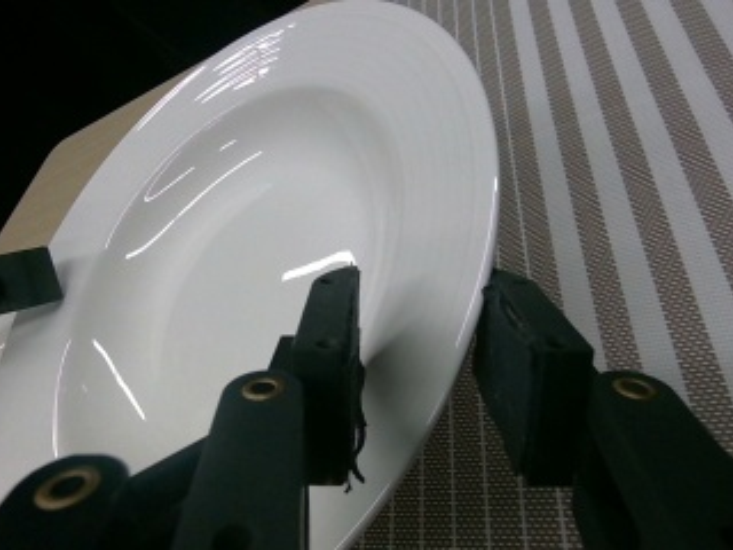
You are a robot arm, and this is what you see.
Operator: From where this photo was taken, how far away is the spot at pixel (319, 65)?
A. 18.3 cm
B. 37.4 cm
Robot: A
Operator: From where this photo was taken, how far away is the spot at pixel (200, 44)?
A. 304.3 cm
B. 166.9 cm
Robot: B
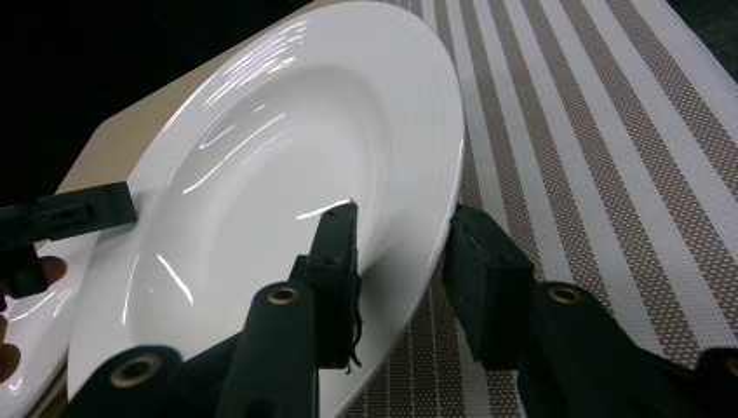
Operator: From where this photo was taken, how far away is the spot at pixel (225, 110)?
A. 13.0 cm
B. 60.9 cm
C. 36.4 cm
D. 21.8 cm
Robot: D
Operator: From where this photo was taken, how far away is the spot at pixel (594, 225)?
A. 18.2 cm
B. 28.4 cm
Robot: A
